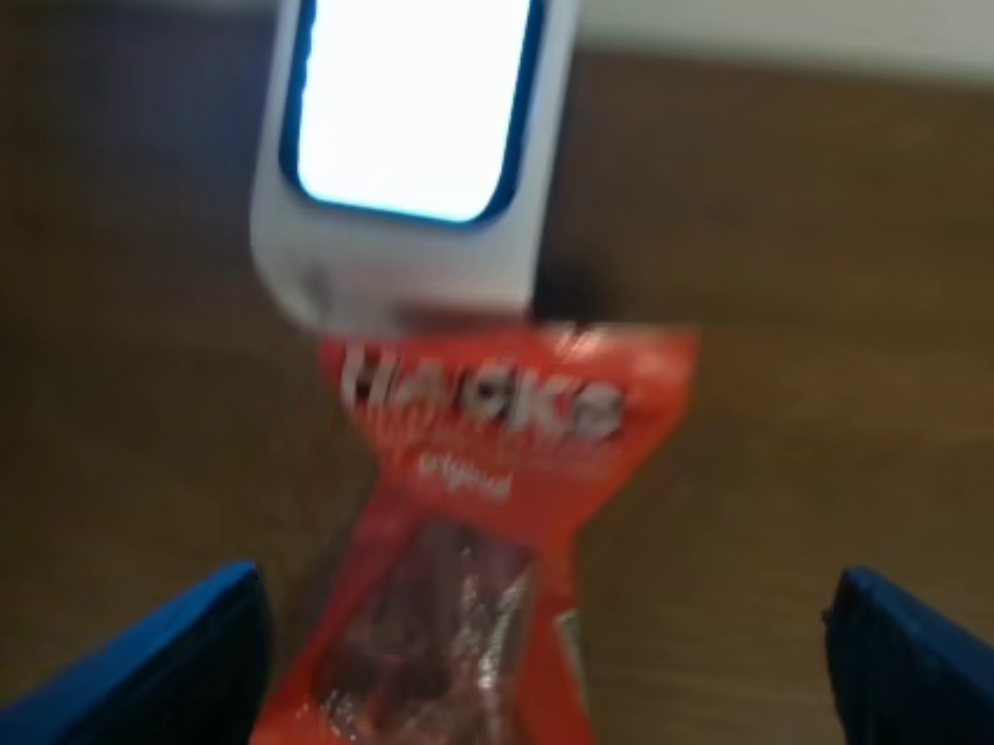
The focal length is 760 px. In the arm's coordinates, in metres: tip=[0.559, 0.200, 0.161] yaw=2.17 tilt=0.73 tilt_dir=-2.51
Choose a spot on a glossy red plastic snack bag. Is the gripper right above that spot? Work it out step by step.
Glossy red plastic snack bag: at (514, 418)
Going straight down, the gripper lands at: (561, 579)
Offset right in the image ≈ -0.013 m
Offset up in the image ≈ 0.044 m
Image right, in the arm's axes = (cos(yaw), sin(yaw)) = (cos(2.17), sin(2.17)) = (-0.564, 0.826)
Image up, in the arm's axes = (-sin(yaw), cos(yaw)) = (-0.826, -0.564)
Move = offset right × image right + offset up × image up = -0.013 × (-0.564, 0.826) + 0.044 × (-0.826, -0.564) = (-0.029, -0.036) m
Goal = tip + move = (0.559, 0.200) + (-0.029, -0.036) = (0.530, 0.164) m
Length of the move = √((-0.029)² + (-0.036)²) = 0.046 m
Lined up (within 0.02 m)? 0.046 ≥ 0.02, so no
